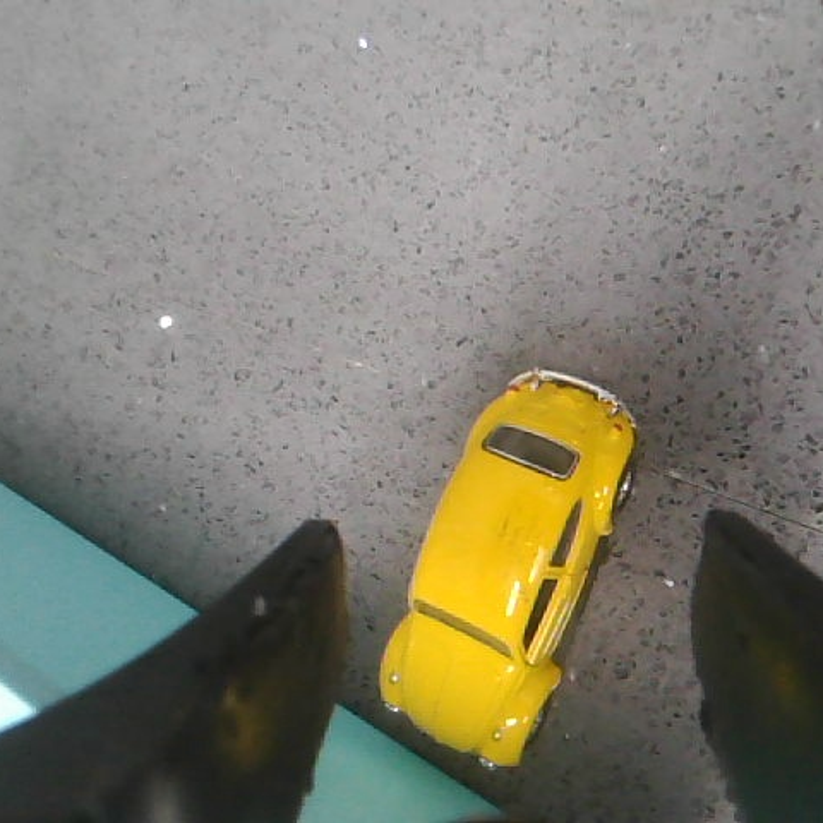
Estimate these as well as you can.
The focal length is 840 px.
Question: How far off is the yellow beetle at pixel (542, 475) from whoever took this picture?
[a] 22.5 cm
[b] 15.6 cm
Answer: [a] 22.5 cm

Question: Exercise: find the lateral displacement from the fingertips to the yellow beetle. I need it in cm.
Answer: right by 1.0 cm

